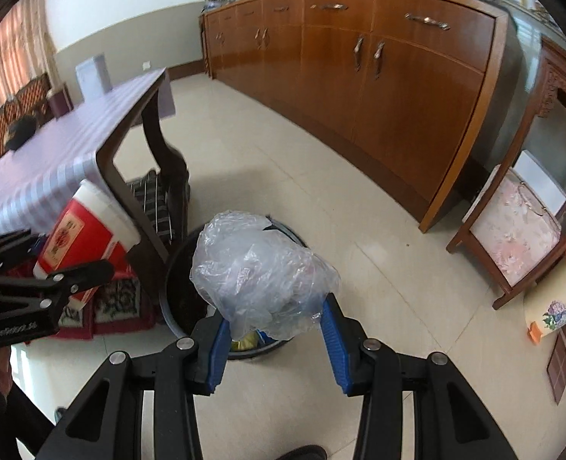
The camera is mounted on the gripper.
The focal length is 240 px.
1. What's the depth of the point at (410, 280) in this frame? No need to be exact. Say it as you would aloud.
fifty-nine centimetres
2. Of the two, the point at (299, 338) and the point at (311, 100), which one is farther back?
the point at (311, 100)
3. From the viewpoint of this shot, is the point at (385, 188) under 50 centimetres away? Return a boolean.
false
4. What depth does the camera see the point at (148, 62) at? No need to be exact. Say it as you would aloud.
one hundred eighty centimetres
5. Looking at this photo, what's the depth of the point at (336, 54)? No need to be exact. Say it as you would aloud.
sixty-eight centimetres
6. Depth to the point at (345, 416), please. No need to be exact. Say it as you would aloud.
thirty-seven centimetres
